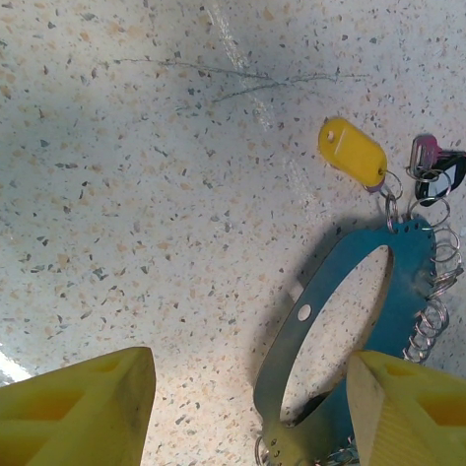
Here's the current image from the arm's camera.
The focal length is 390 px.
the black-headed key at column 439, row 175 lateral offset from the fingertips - Right 11.5 cm.
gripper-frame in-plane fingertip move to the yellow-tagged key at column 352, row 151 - Right 5.0 cm; up 2.0 cm.
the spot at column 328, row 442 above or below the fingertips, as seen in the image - Below.
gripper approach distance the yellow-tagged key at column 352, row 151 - 12.2 cm.
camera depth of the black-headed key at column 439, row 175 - 23.4 cm.
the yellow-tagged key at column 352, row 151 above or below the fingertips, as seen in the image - Above.
